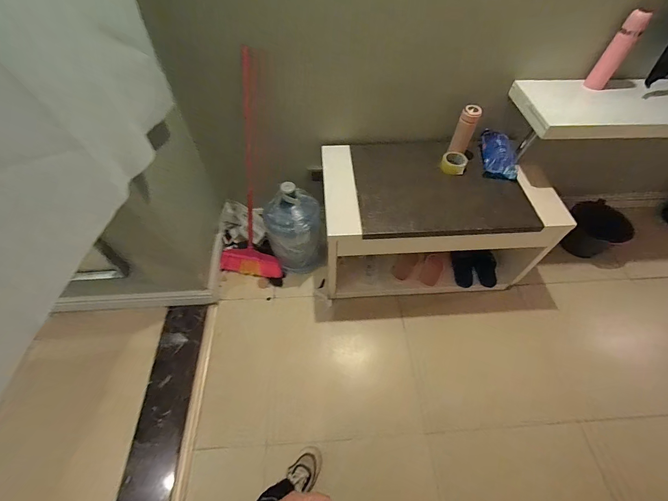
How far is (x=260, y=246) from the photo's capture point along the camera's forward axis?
1.468 meters

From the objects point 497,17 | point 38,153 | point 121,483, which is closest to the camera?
point 38,153

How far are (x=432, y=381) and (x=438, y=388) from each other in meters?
0.030

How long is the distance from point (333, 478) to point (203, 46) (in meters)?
1.625

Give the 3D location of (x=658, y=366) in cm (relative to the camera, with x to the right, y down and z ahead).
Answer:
(137.6, 49.3, 130.0)

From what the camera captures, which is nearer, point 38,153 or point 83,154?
point 38,153

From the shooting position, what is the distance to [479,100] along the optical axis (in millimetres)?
1352

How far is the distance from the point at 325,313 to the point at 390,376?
0.374 metres

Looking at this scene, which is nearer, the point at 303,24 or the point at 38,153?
the point at 38,153

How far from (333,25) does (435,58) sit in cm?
46.7

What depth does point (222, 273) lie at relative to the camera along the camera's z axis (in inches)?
55.81

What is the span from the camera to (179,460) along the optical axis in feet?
3.416

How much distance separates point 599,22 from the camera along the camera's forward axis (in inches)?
40.03

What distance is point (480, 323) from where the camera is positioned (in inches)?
51.04

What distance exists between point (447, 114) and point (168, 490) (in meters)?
1.860

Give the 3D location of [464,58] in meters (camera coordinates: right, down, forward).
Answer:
(0.547, -0.807, 1.288)

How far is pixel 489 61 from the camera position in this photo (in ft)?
4.111

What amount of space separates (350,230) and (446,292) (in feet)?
2.106

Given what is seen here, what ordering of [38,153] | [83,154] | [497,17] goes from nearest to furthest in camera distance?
1. [38,153]
2. [83,154]
3. [497,17]

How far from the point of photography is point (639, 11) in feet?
3.161

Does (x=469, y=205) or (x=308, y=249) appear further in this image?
(x=308, y=249)

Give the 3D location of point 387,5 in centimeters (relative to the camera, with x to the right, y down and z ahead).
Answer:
(22.5, -102.3, 128.0)

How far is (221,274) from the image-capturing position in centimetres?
141.4
